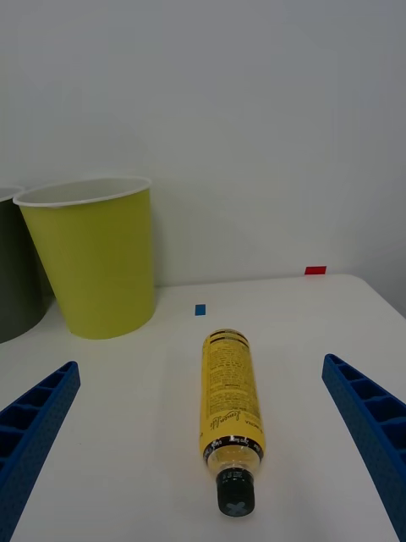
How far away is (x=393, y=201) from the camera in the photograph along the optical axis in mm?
632

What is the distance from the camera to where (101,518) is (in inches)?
11.39

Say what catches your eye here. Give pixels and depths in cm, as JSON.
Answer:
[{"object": "bottle", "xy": [231, 398], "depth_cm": 32.8}]

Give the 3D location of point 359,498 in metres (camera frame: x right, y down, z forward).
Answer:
(0.142, 0.200, 0.292)

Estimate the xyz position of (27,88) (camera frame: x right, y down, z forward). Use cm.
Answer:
(-27.9, -30.0, 53.3)

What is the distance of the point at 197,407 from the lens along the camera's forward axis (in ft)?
1.30

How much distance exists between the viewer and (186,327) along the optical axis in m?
0.56

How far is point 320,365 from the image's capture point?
0.45 metres

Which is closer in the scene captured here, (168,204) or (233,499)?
(233,499)

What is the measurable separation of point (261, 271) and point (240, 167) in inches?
8.49

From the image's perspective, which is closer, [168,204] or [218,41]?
[218,41]

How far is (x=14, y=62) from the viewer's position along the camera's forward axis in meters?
0.52

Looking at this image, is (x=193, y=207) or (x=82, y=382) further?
(x=193, y=207)

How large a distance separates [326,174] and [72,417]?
563mm

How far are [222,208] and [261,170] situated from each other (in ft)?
0.32

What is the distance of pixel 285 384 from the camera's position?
422 mm

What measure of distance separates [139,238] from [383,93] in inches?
18.57

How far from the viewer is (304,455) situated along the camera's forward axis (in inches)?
13.11
